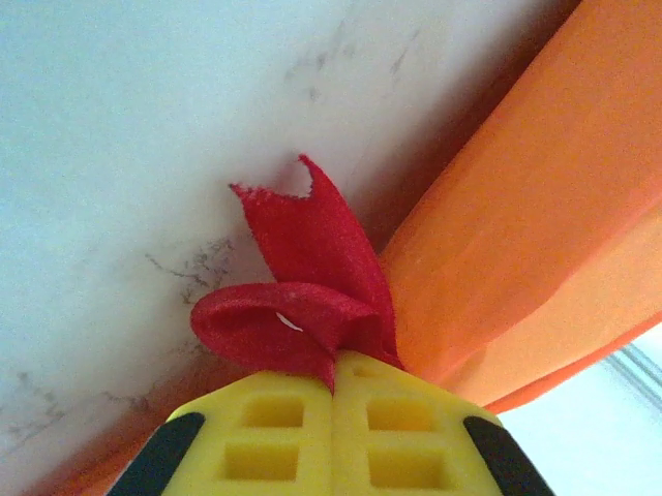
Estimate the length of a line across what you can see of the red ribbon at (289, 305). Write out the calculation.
Actual size ≈ 3.9 cm
Endpoints: (238, 185), (321, 378)
Apparent size = √((321 - 238)² + (378 - 185)²) = 210 px
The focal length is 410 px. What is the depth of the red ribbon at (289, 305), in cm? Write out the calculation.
Depth = focal length × actual size / apparent size = 410 × 3.9 / 210 = 7.6 cm
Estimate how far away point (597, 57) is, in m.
0.080
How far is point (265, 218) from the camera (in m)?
0.074
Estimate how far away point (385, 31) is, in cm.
6.2
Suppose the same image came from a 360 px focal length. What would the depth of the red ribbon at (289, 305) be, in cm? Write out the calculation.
Depth = focal length × actual size / apparent size = 360 × 3.9 / 210 = 6.7 cm
